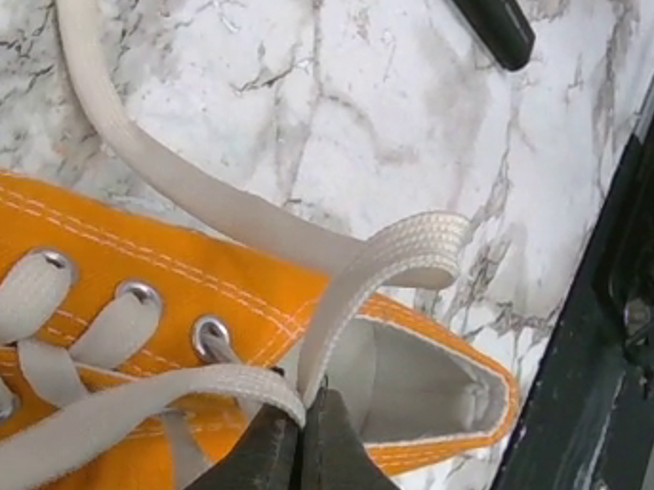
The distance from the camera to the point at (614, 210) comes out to 44.7cm.
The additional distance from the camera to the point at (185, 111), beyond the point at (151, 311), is 9.2cm.
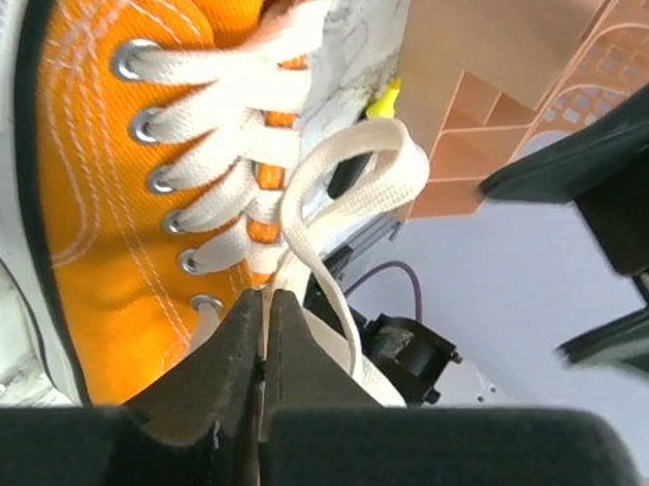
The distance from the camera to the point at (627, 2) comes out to 47.7cm.
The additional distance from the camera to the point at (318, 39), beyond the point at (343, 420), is 9.5cm.
